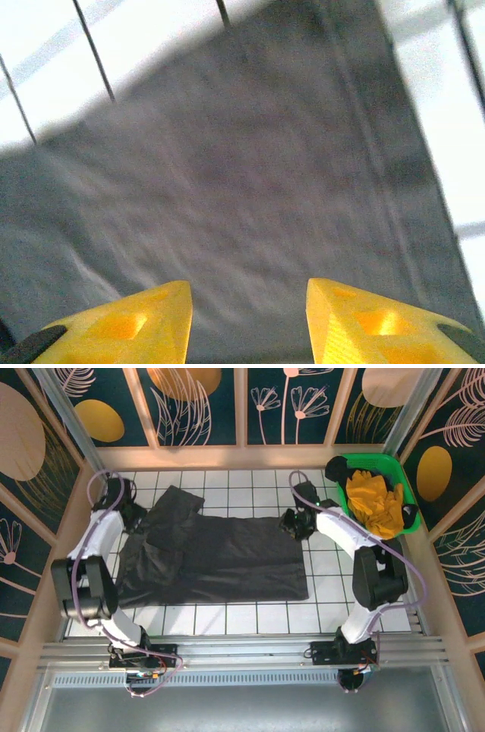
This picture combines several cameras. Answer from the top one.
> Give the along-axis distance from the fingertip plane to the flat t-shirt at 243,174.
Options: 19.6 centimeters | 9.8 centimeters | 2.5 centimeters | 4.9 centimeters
9.8 centimeters
